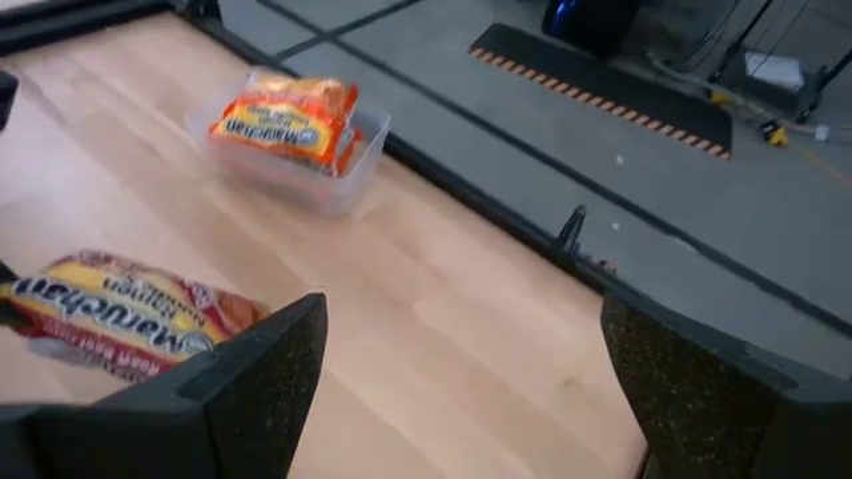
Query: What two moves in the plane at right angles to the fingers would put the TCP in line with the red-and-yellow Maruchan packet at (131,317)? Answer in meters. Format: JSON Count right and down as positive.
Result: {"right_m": -0.160, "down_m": 0.060}
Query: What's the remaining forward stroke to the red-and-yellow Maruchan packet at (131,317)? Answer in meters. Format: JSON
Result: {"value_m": 0.095}
